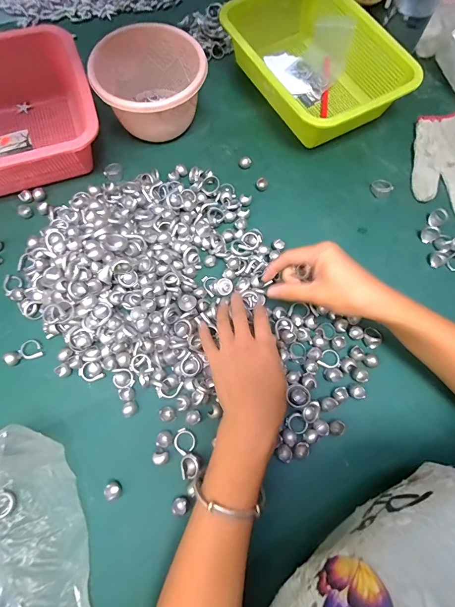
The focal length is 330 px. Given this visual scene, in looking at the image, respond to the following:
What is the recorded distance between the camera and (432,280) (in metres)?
0.430

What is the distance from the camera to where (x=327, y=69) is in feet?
1.819

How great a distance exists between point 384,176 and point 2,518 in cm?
61.6

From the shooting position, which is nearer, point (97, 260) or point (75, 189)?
point (97, 260)

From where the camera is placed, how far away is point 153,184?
1.448 ft

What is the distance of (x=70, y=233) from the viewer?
391 millimetres

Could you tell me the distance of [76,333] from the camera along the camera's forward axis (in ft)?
1.219

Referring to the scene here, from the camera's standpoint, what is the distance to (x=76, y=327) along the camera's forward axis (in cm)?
37.1

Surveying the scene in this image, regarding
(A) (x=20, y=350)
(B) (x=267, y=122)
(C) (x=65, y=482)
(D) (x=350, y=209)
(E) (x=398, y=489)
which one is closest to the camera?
(E) (x=398, y=489)

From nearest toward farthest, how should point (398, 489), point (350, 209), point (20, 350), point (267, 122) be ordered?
point (398, 489) → point (20, 350) → point (350, 209) → point (267, 122)

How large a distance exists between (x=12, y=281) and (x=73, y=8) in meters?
0.520

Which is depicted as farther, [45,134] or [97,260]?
[45,134]

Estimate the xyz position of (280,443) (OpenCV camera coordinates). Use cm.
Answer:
(5.5, 14.7, 34.8)

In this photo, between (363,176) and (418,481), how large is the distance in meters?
0.392

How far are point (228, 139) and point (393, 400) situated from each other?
0.420 meters

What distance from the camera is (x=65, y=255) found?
370 millimetres

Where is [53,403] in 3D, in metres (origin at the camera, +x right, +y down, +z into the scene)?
(-0.188, 0.108, 0.357)

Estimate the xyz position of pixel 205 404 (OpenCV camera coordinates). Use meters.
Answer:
(-0.024, 0.111, 0.363)

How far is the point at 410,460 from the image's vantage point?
341mm

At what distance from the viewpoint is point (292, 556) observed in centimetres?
32.0

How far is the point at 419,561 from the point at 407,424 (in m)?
0.183

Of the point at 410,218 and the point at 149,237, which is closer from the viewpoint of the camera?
the point at 149,237

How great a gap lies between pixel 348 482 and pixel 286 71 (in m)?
0.595
